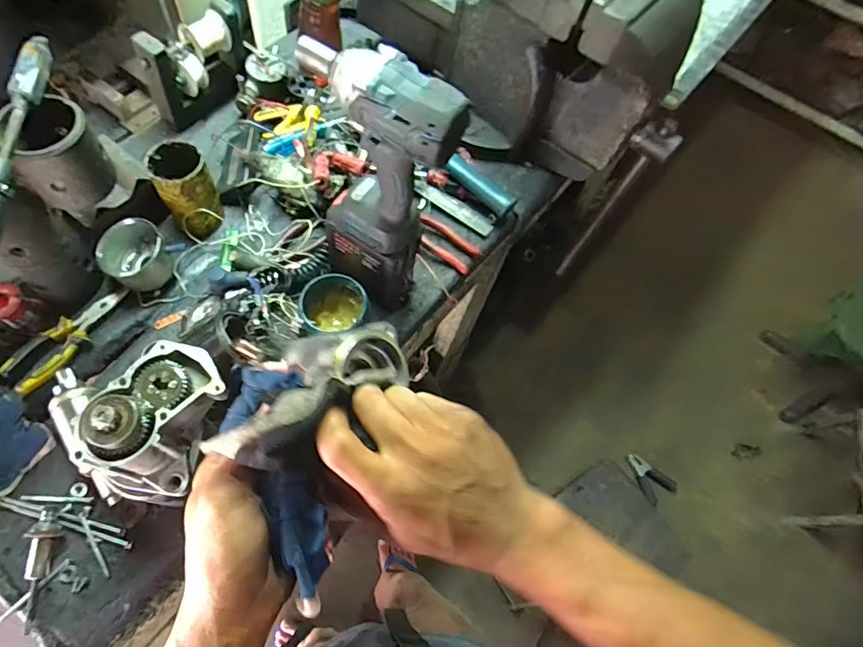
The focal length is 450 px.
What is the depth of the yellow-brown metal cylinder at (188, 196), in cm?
64.5
